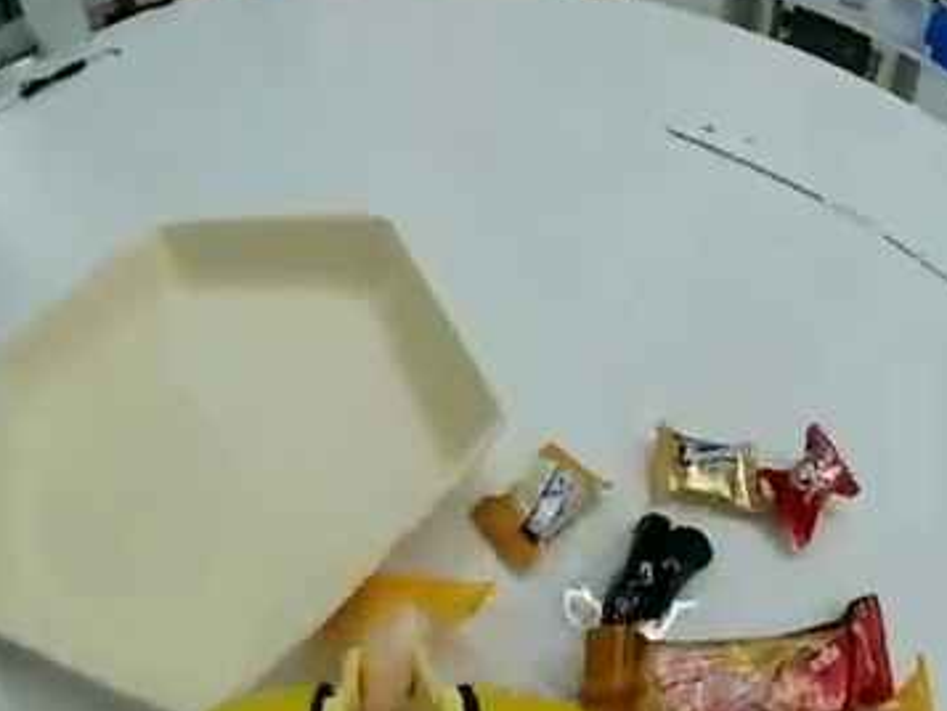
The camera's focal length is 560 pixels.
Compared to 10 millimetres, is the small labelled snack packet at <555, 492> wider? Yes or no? Yes
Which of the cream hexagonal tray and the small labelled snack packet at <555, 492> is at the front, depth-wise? The small labelled snack packet
